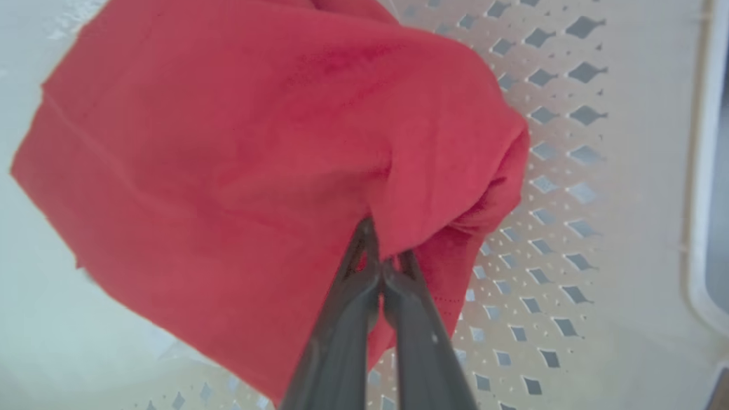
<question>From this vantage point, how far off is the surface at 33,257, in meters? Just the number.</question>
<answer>0.170</answer>
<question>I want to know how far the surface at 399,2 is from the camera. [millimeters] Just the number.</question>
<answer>149</answer>
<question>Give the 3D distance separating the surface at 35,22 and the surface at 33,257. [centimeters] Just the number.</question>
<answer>11.1</answer>
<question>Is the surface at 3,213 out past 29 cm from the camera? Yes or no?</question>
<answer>No.</answer>
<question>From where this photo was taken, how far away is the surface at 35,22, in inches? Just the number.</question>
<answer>5.9</answer>
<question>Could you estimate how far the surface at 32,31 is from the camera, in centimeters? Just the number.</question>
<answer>14.9</answer>
